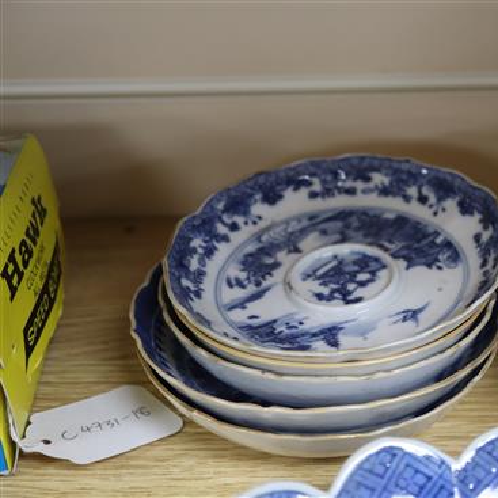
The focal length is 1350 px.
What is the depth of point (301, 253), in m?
0.56
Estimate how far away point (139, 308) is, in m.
0.52
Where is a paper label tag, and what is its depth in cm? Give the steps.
Position in the image: (101, 426)
Edge pixels: (19, 443), (179, 417)
Size in pixels = sqrt((179 - 19)^2 + (443 - 417)^2) = 162 px
True size: about 6.2 cm
Depth = focal length * true size / size in pixels = 1350 * 6.2 / 162 = 51.7 cm
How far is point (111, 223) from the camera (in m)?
0.64
